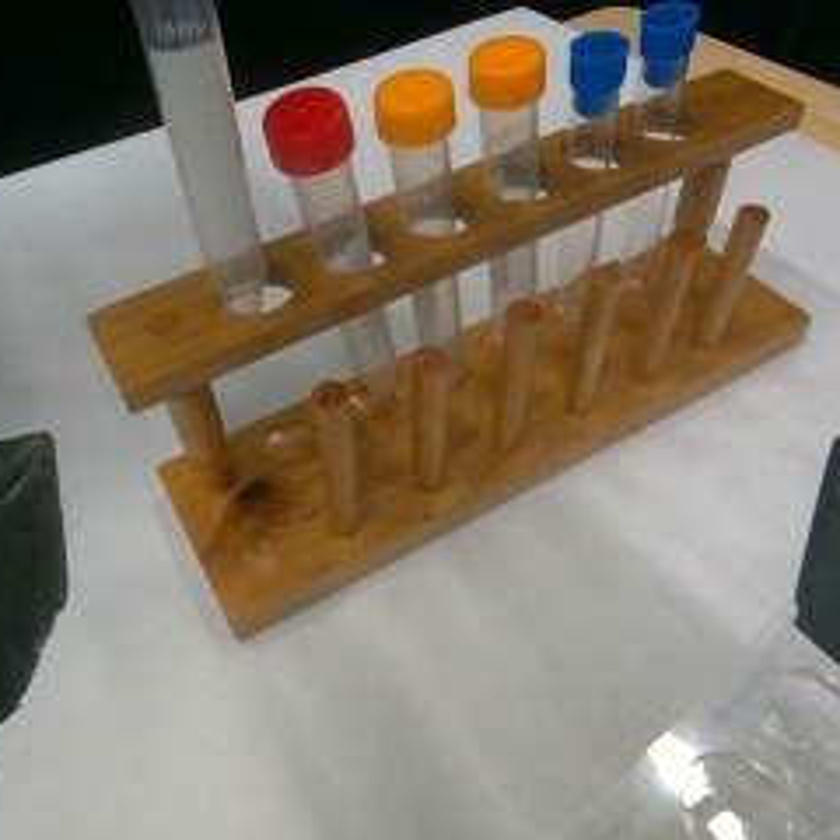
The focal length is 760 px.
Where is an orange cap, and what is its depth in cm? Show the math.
Location: (505, 61)
Edge pixels: (470, 71), (544, 71)
Size in the image = 544 − 470 = 74 px
Actual size ≈ 1.9 cm
Distance from the camera = focal length × actual size ÷ size in the image = 760 × 1.9 ÷ 74 = 19.5 cm
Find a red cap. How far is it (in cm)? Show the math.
Location: (309, 131)
Edge pixels: (264, 131), (351, 131)
Size in the image = 351 − 264 = 87 px
Actual size ≈ 2.0 cm
Distance from the camera = focal length × actual size ÷ size in the image = 760 × 2.0 ÷ 87 = 17.5 cm
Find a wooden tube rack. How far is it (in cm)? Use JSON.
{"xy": [285, 551], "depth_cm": 23.5}
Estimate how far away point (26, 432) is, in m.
0.299
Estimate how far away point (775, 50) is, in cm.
133.1
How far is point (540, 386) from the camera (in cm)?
27.1
